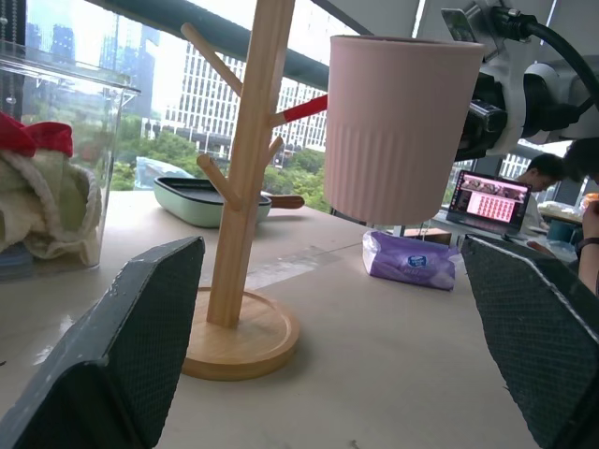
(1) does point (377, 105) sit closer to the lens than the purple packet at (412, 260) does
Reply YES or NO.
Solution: YES
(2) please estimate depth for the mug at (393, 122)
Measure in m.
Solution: about 0.210 metres
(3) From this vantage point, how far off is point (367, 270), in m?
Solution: about 0.561 metres
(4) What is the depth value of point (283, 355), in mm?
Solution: about 279 millimetres
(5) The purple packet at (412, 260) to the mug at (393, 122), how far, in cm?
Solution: about 36.3 centimetres
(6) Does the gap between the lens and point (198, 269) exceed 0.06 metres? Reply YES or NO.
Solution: YES
